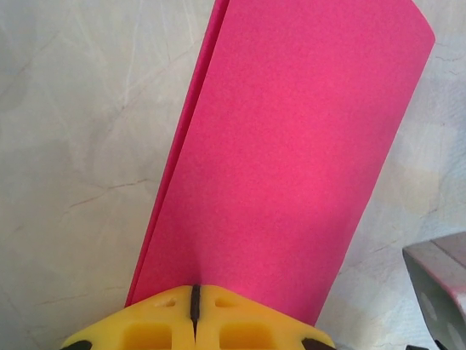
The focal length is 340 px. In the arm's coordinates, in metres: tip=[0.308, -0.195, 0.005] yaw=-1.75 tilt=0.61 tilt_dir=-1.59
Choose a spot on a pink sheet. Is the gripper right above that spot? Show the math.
Pink sheet: at (311, 61)
Spot straight below the gripper: (193, 304)
Error right in the picture ≈ 0.033 m
Error up in the picture ≈ 0.063 m
Picture right, in the arm's axes = (cos(yaw), sin(yaw)) = (cos(-1.75), sin(-1.75)) = (-0.178, -0.984)
Picture up, in the arm's axes = (-sin(yaw), cos(yaw)) = (0.984, -0.178)
Move = error right × picture right + error up × picture up = 0.033 × (-0.178, -0.984) + 0.063 × (0.984, -0.178) = (0.056, -0.044) m
Target = tip + move = (0.308, -0.195) + (0.056, -0.044) = (0.364, -0.239) m
Distance to move = √(0.056² + (-0.044)²) = 0.071 m
Lined up (within 0.02 m)? 0.071 ≥ 0.02, so no
